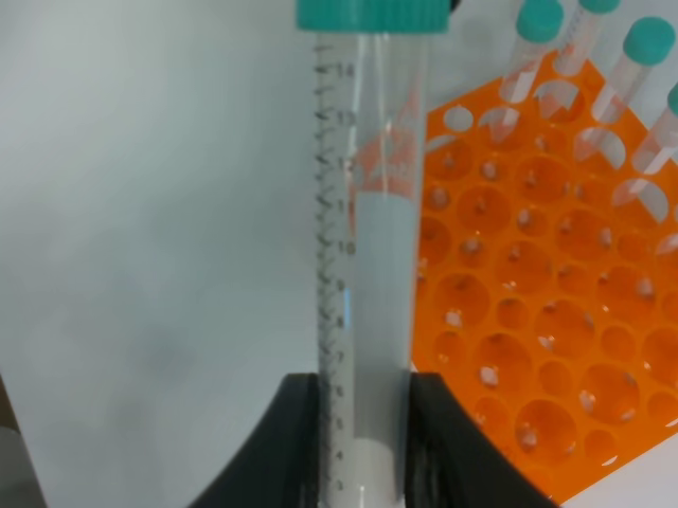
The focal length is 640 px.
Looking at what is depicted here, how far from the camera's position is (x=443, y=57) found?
429 millimetres

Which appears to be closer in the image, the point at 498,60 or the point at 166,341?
the point at 166,341

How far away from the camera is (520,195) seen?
1.186 feet

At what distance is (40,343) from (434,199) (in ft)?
0.797

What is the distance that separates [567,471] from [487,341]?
72 millimetres

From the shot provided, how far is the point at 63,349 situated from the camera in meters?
0.373

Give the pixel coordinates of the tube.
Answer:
(370, 266)

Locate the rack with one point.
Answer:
(529, 350)

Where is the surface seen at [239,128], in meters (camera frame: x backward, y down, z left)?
(-0.421, -0.085, 0.064)

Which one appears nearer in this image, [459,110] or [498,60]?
[459,110]

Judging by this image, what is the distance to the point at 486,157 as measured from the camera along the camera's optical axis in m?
0.368

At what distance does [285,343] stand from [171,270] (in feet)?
0.275

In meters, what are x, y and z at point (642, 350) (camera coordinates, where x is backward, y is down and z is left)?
(-0.334, 0.048, -0.158)

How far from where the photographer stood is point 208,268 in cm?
38.9

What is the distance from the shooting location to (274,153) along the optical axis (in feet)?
1.359

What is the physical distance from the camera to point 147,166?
0.412m

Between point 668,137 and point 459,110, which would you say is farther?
point 459,110

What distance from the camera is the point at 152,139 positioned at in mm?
418

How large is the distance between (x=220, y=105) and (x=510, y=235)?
0.208 meters
